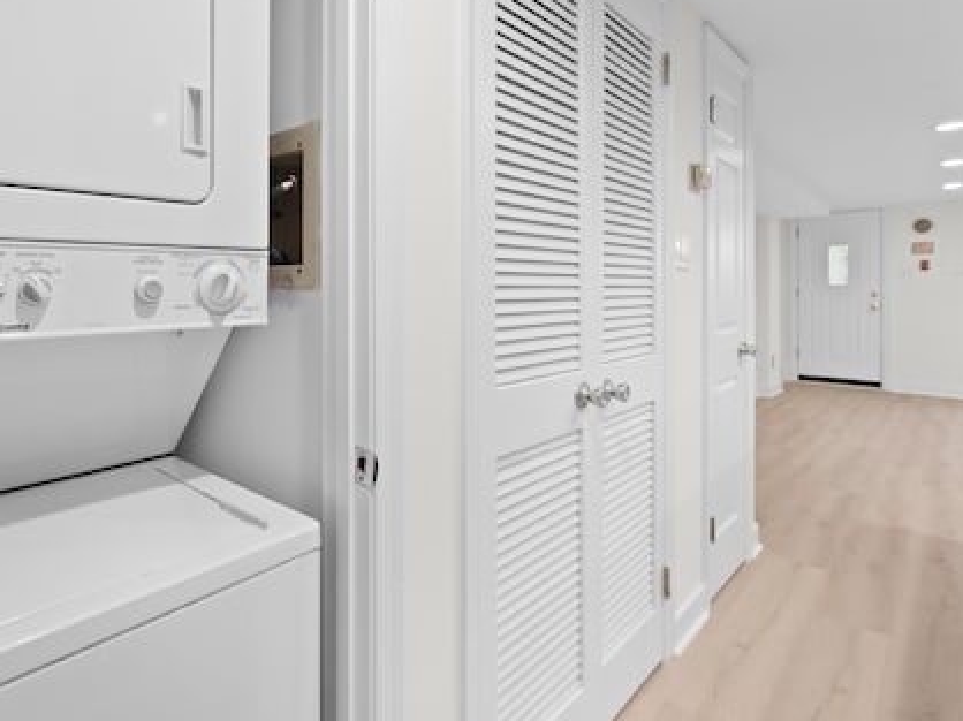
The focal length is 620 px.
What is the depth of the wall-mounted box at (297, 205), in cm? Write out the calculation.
Opposite edges: (295, 126), (295, 289)
True span ≈ 28.6 cm
Apparent span = 289 - 126 = 163 px
Distance from the camera = focal length × true span / apparent span = 620 × 28.6 / 163 = 108.8 cm
